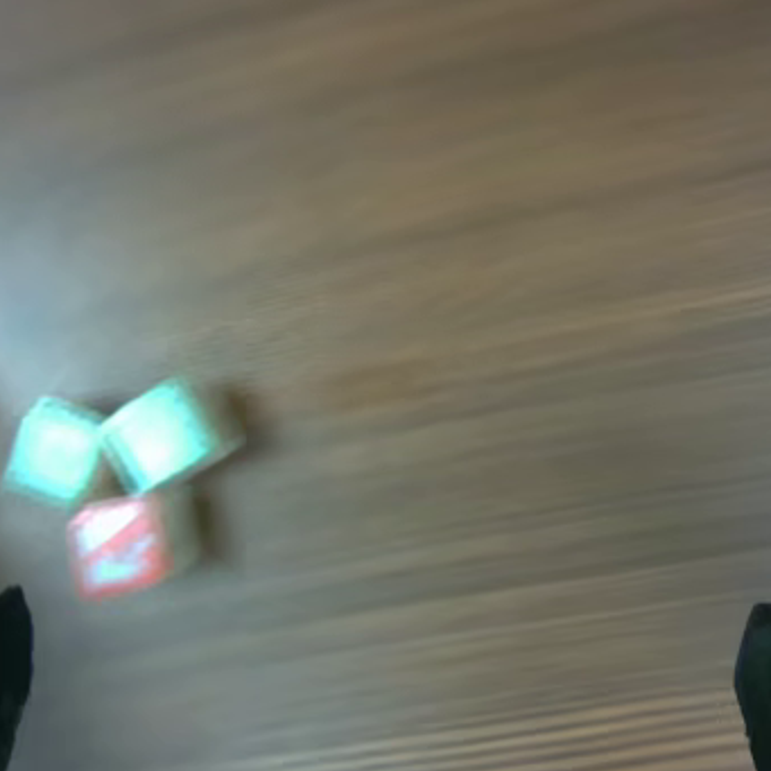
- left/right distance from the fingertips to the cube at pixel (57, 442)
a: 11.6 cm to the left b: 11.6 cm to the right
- a: 11.6 cm to the left
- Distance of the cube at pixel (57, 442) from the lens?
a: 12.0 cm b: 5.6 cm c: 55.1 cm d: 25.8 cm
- d: 25.8 cm
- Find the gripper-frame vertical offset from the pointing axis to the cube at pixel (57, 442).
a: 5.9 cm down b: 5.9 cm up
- a: 5.9 cm down
